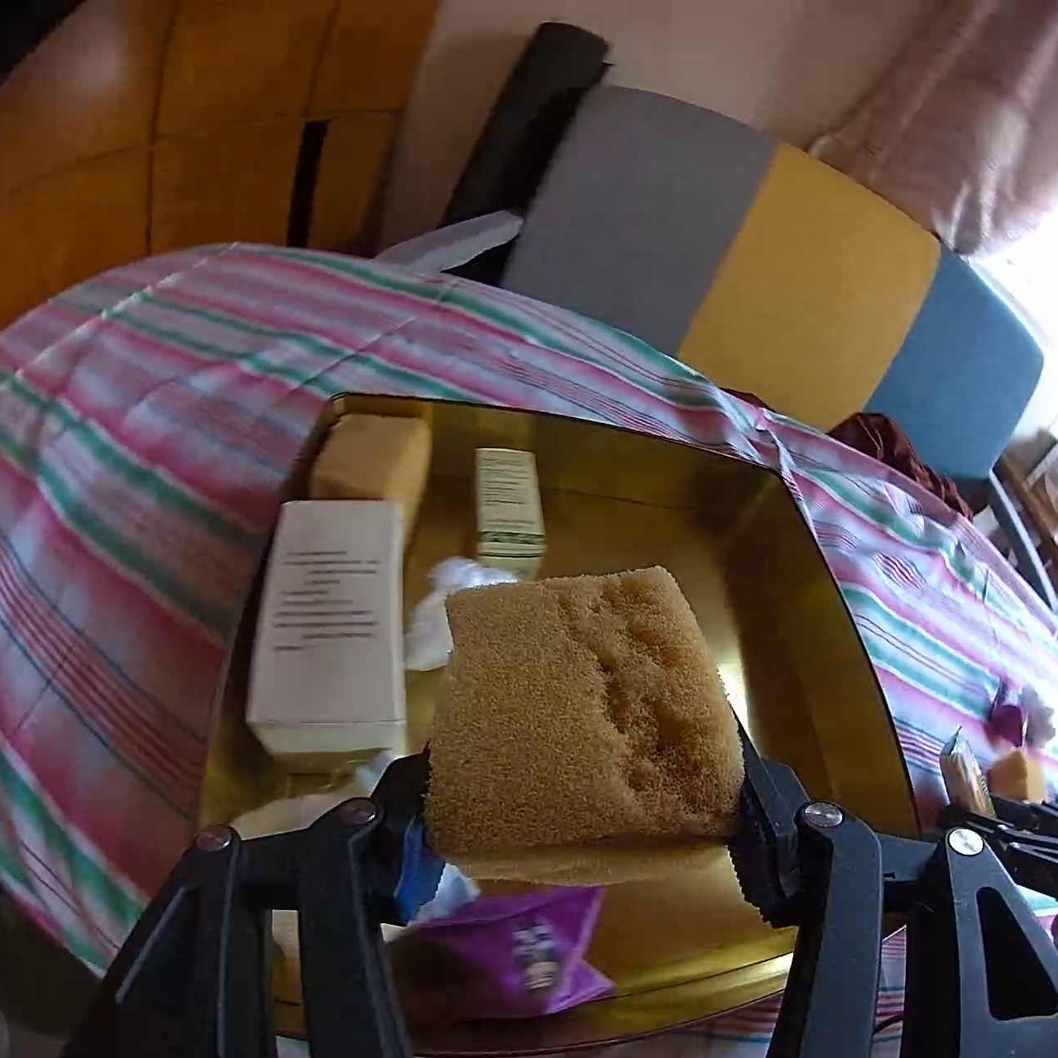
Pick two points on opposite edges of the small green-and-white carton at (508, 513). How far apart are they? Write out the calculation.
True size ≈ 3.3 cm
Endpoints: (476, 513), (542, 513)
Size in the image = 542 - 476 = 66 px
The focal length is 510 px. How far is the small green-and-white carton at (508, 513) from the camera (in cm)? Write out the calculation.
Depth = focal length · true size / size in the image = 510 · 3.3 / 66 = 25.5 cm
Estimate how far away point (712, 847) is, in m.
0.082
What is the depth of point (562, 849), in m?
0.075
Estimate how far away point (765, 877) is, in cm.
6.7
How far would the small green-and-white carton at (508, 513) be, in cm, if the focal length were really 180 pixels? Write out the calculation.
Depth = focal length · true size / size in the image = 180 · 3.3 / 66 = 9.0 cm
